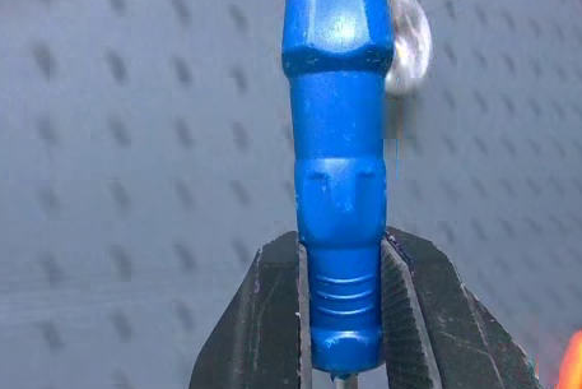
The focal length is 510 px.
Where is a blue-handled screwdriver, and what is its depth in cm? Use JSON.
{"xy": [338, 33], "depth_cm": 8.8}
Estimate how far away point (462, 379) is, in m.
0.061
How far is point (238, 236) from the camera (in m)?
0.240
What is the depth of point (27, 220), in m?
0.197
